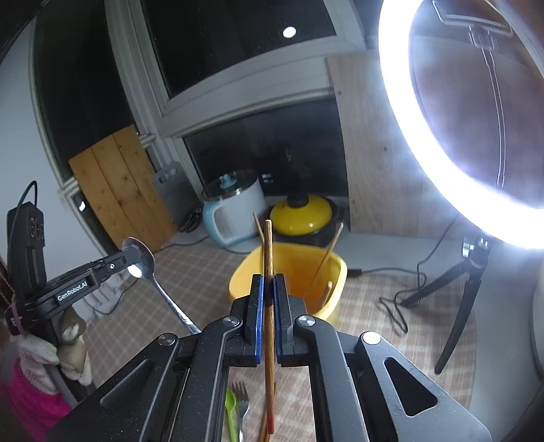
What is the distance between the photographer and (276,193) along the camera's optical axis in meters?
0.703

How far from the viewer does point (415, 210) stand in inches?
14.97

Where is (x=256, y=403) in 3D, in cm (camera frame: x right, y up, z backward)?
(-1.8, -27.1, -23.5)

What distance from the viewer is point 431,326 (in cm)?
23.9

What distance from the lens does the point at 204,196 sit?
0.552m

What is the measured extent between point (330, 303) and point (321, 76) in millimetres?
431

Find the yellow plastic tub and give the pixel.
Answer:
(335, 272)

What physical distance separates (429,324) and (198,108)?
0.768m

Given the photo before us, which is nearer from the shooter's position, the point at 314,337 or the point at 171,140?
the point at 314,337

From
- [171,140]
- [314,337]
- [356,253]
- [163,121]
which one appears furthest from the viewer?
[171,140]

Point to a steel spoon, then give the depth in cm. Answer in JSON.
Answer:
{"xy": [144, 257], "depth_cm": 21.1}

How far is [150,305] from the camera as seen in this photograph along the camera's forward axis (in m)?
0.469

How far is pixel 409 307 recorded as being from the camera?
28.7cm

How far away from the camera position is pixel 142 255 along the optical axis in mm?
209

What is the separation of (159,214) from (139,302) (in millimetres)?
337

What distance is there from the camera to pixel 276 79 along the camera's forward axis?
15.65 inches

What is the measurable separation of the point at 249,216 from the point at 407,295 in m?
0.419

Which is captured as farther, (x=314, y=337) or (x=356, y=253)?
(x=356, y=253)

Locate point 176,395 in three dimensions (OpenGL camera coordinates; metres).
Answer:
(-0.032, -0.059, -0.050)
